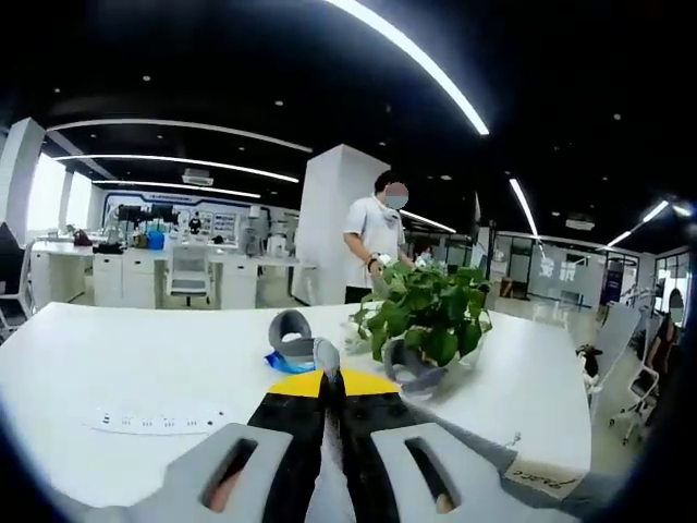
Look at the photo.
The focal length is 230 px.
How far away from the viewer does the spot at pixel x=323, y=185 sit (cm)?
346.2
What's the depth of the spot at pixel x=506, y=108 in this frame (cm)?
156.9
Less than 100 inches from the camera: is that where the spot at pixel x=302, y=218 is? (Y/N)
N
